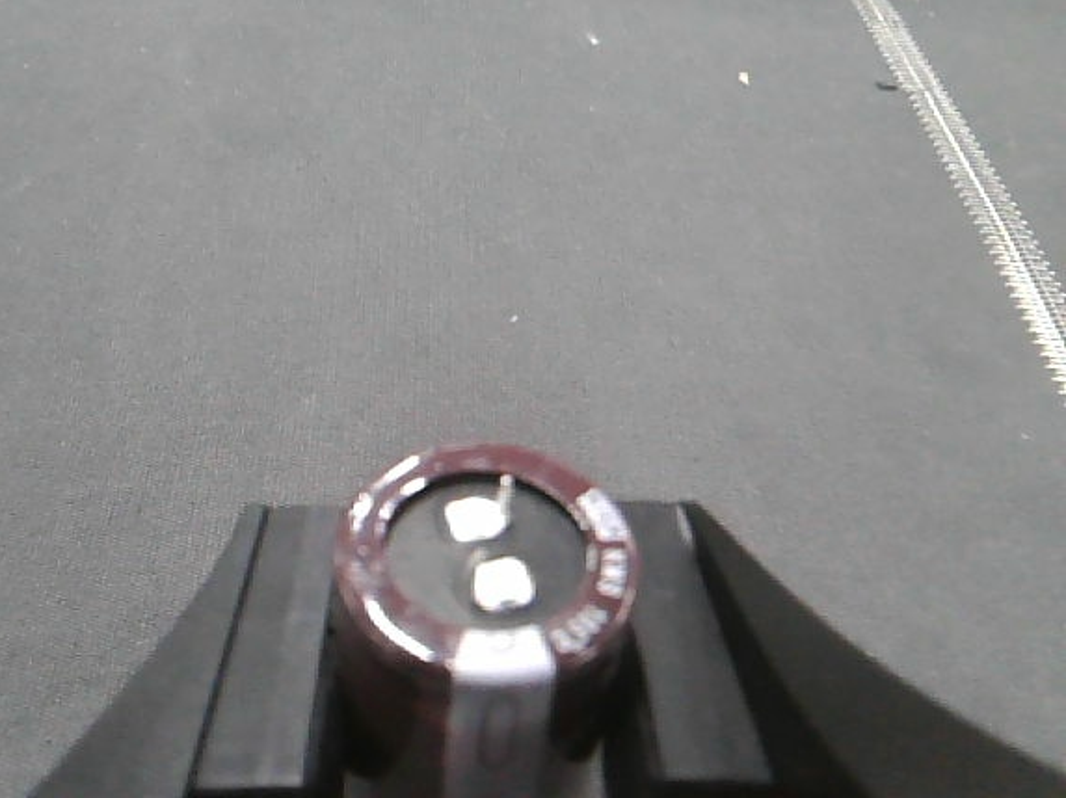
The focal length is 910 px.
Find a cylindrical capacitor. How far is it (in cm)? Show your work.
Position in the image: (484, 564)
Endpoints: (335, 621), (626, 621)
Size in the image = 626 - 335 = 291 px
Physical size: about 2.7 cm
Distance = focal length * physical size / size in the image = 910 * 2.7 / 291 = 8.4 cm
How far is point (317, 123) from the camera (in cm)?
49.8
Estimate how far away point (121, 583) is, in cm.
32.3
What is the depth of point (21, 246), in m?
0.424
